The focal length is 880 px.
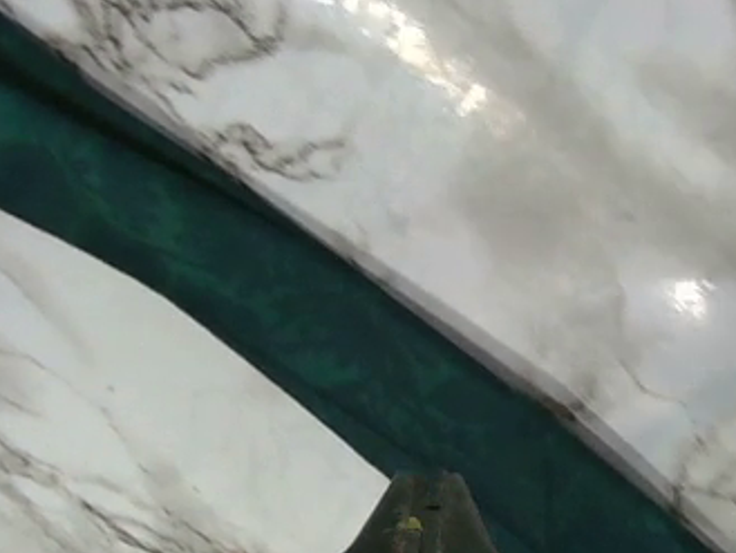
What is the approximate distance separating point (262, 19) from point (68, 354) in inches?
4.45

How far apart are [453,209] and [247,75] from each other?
0.052 metres

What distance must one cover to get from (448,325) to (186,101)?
0.076m

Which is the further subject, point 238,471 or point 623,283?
point 238,471

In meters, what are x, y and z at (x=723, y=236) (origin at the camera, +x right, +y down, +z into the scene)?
(0.070, -0.008, 0.169)

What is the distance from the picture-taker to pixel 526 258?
7.35 inches

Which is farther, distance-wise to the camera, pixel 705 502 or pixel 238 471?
pixel 238 471

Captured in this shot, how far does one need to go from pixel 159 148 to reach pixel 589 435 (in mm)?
118

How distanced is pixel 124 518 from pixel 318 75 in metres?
0.154

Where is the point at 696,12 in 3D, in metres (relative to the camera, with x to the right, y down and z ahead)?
(0.059, -0.047, 0.156)

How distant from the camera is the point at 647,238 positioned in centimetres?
17.5

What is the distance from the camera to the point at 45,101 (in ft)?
0.688

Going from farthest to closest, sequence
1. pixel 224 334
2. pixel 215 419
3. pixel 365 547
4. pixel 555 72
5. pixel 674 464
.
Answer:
pixel 215 419 > pixel 224 334 > pixel 674 464 > pixel 555 72 > pixel 365 547

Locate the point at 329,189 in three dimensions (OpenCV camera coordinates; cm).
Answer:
(-0.8, -1.9, 19.9)

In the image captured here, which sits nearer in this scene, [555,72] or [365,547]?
[365,547]

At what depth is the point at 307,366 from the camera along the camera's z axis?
0.687 feet

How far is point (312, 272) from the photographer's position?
202mm

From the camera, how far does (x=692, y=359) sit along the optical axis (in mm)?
181

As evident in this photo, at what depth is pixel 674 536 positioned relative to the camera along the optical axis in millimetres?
194

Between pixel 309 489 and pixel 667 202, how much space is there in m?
0.123

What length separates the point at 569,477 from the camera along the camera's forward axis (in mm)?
196

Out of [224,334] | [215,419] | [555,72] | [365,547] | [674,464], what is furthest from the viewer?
[215,419]

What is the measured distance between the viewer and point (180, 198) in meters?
0.204
